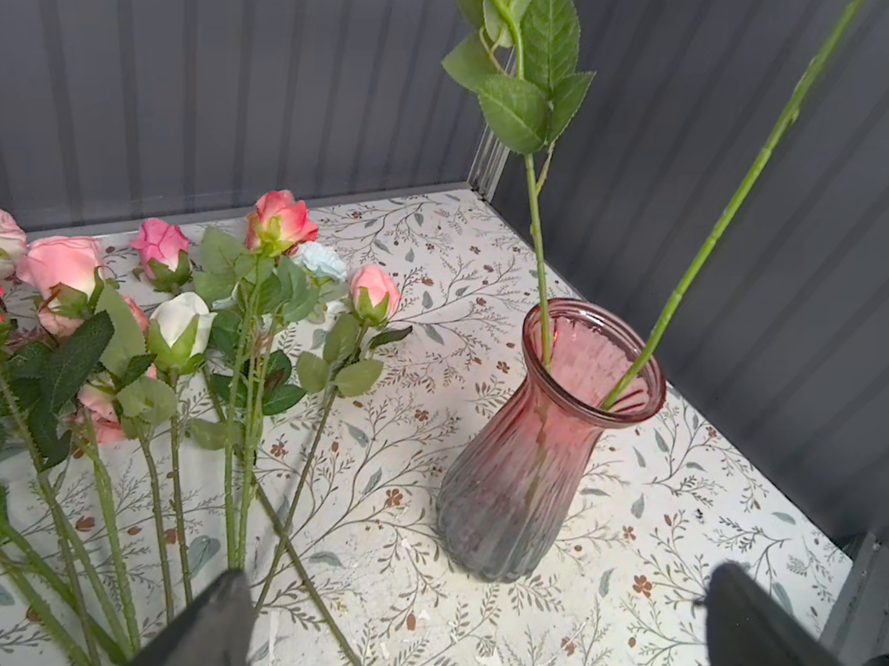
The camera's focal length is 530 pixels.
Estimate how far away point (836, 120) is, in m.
0.565
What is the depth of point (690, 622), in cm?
46.7
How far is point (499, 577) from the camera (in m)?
0.416
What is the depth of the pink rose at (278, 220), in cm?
53.0
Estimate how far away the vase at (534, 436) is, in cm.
39.9
